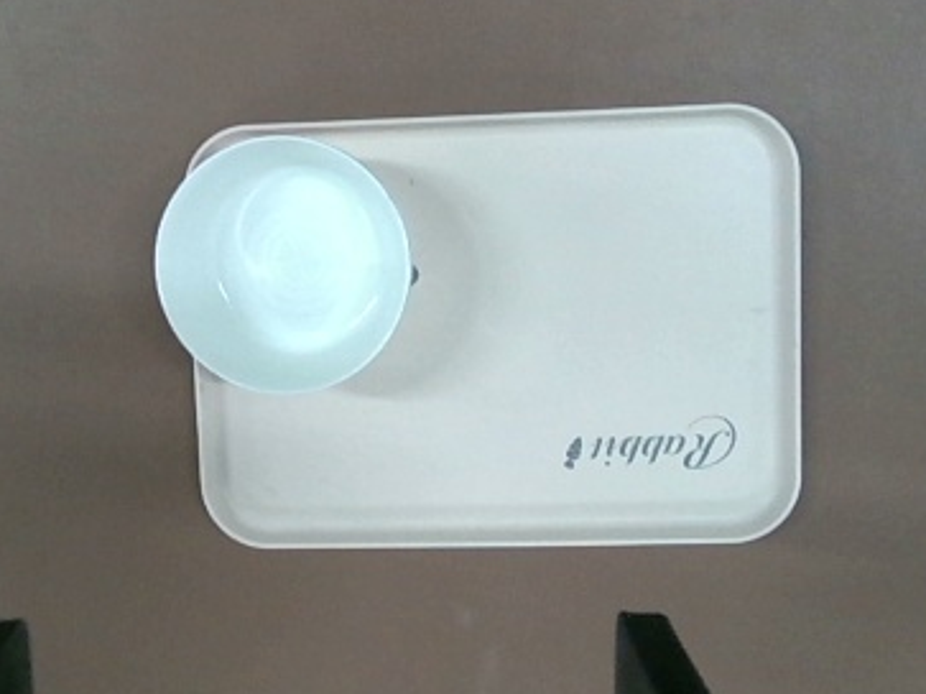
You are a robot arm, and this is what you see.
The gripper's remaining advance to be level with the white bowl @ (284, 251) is 0.333 metres.
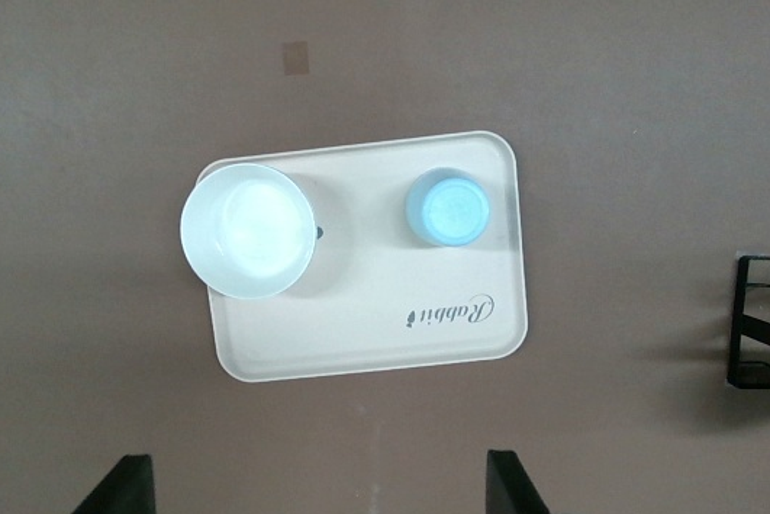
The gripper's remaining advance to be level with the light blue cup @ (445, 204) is 0.298 metres.
